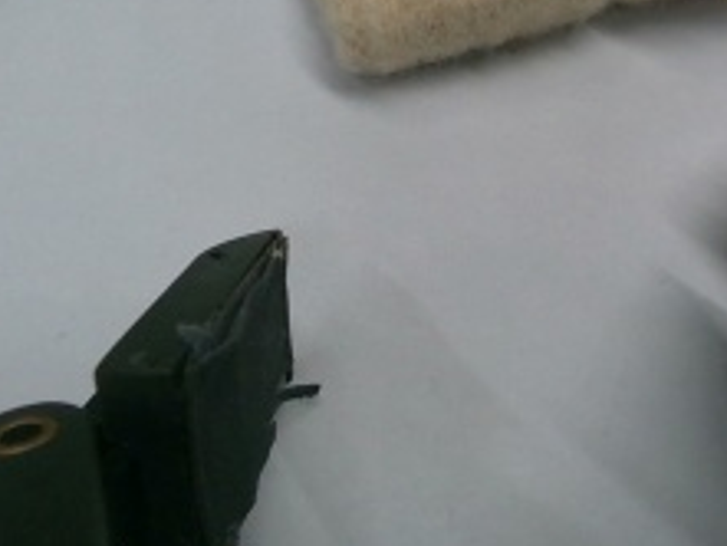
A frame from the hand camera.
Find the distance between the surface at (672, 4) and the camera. About 0.140 m.
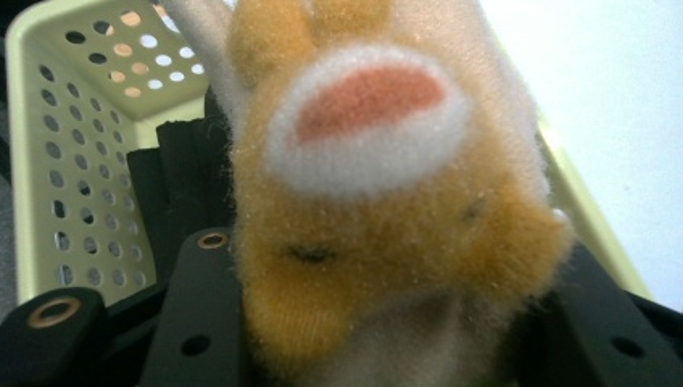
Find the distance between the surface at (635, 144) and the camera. About 0.214 m.
